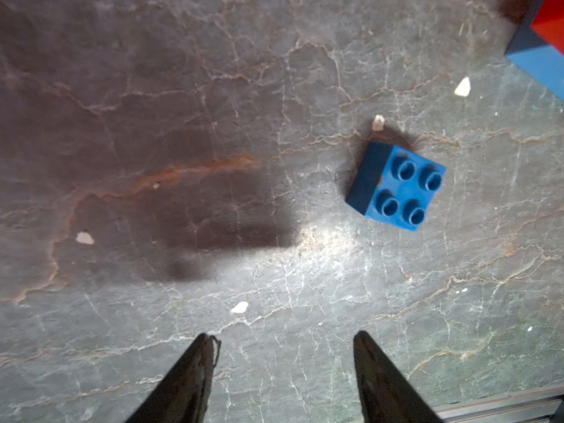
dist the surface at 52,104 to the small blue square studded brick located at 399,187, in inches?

6 inches

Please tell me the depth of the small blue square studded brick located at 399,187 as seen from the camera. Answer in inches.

4 inches

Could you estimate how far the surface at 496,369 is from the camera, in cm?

22 centimeters

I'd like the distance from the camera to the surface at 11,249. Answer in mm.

99 millimeters

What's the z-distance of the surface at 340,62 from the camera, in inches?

4 inches

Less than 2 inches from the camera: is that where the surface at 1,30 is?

No

